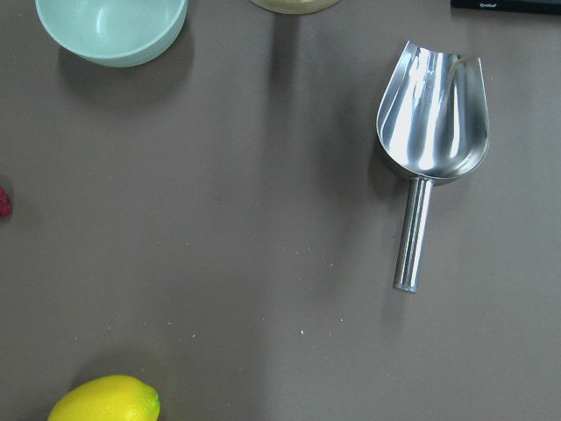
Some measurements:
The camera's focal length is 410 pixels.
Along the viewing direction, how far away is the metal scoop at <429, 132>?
36.3cm
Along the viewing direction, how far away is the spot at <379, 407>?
35.3cm
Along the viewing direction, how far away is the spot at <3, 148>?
39.1cm
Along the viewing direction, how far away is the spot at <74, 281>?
37.3cm
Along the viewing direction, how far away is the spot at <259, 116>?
39.2cm
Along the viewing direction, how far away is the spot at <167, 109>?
39.5cm
